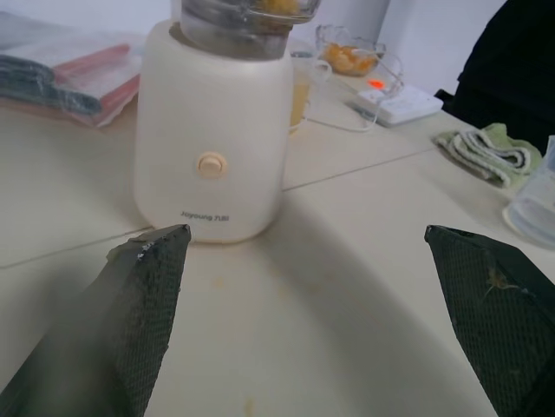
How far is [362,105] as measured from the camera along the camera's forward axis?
60.0 centimetres

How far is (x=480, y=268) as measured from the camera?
7.6cm

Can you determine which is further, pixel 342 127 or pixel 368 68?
pixel 368 68

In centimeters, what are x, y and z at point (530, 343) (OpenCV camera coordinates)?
(4.5, 2.4, 6.1)

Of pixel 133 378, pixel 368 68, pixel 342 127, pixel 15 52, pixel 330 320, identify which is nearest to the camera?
pixel 133 378

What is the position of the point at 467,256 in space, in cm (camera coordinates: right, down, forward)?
(4.4, 1.1, 8.1)

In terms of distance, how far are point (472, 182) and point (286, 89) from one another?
357 millimetres

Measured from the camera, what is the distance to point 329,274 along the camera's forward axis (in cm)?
29.6

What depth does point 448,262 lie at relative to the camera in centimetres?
8.9

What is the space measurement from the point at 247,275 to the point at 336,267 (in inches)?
3.16

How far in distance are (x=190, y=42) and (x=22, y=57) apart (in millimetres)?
283

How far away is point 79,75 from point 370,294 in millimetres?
406

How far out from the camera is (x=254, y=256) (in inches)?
11.54

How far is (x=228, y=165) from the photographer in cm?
26.4

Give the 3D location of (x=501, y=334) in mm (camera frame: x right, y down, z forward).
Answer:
(44, 25, 68)

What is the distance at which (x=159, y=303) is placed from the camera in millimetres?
75

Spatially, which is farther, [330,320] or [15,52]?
[15,52]

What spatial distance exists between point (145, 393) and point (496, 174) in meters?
0.557

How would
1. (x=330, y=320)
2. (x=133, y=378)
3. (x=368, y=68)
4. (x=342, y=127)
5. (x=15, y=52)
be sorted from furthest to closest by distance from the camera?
1. (x=368, y=68)
2. (x=342, y=127)
3. (x=15, y=52)
4. (x=330, y=320)
5. (x=133, y=378)

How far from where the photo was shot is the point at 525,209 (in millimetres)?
422

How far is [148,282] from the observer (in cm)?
7.0

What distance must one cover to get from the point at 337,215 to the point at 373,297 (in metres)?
0.103

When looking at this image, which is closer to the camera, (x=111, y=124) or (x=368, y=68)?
(x=111, y=124)
